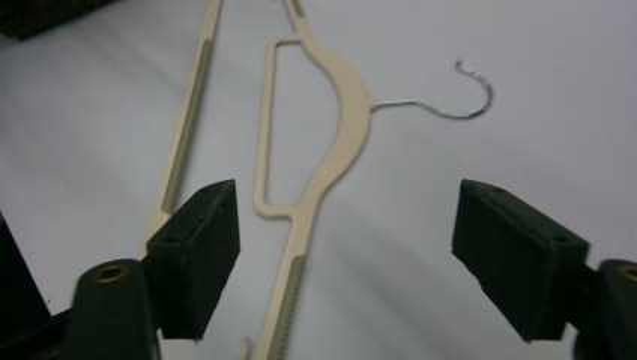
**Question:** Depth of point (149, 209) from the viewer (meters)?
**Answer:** roughly 0.18m

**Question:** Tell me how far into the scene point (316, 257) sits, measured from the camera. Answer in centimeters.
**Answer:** roughly 16cm

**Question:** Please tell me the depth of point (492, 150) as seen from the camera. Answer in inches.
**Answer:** roughly 7in

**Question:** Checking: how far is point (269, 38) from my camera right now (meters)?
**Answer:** roughly 0.26m

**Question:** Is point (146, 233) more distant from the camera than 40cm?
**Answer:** no

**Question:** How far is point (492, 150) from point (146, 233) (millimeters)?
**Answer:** roughly 198mm

